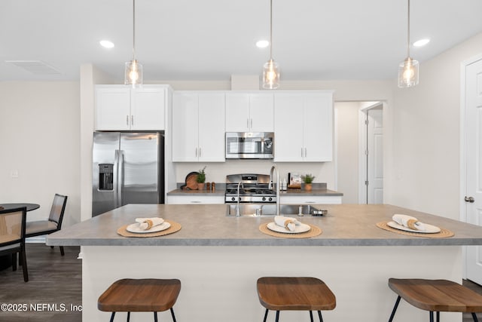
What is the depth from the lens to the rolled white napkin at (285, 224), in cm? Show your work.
Edge pixels: (273, 218), (300, 223)
Physical size across the line of sight ≈ 16.6 cm
Apparent size = √((300 − 273)² + (223 − 218)²) = 27 px
Focal length ≈ 270 px
Distance from the camera = focal length × physical size / apparent size = 270 × 16.6 / 27 = 166.0 cm
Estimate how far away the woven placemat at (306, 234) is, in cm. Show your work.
Edge pixels: (259, 230), (321, 232)
Physical size across the line of sight ≈ 36.1 cm
Apparent size = √((321 − 259)² + (232 − 230)²) = 62 px
Distance from the camera = focal length × physical size / apparent size = 270 × 36.1 / 62 = 157.2 cm
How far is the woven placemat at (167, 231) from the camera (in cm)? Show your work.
Edge pixels: (117, 233), (181, 227)
Physical size across the line of sight ≈ 37.7 cm
Apparent size = √((181 − 117)² + (233 − 227)²) = 64 px
Distance from the camera = focal length × physical size / apparent size = 270 × 37.7 / 64 = 159.0 cm
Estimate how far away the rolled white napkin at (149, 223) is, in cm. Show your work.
Edge pixels: (136, 222), (164, 221)
Physical size across the line of sight ≈ 17.3 cm
Apparent size = √((164 − 136)² + (222 − 221)²) = 28 px
Distance from the camera = focal length × physical size / apparent size = 270 × 17.3 / 28 = 166.8 cm
